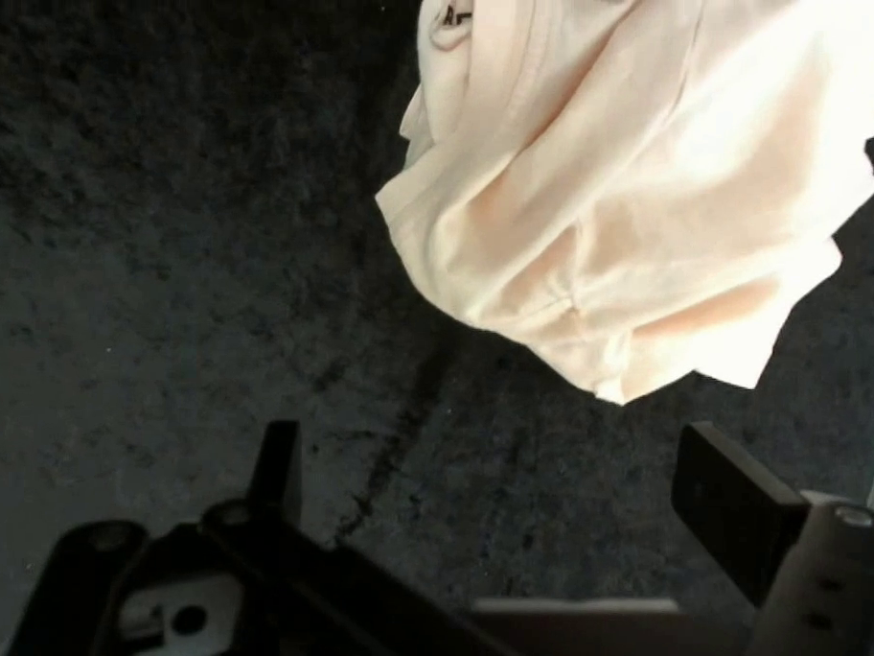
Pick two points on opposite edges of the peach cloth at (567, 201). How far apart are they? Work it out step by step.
True span ≈ 15.7 cm
Opposite edges: (378, 201), (863, 201)
Apparent span = 863 - 378 = 485 px
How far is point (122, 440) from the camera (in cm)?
31.1
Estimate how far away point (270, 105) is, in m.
0.270
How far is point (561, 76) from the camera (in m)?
0.197
